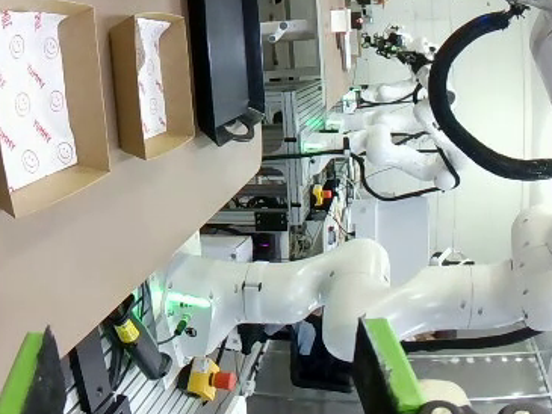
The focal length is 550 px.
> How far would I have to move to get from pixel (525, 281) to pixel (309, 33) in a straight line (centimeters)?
209 cm
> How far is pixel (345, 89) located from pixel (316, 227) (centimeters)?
78 cm
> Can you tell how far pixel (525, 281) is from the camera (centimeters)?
73 cm
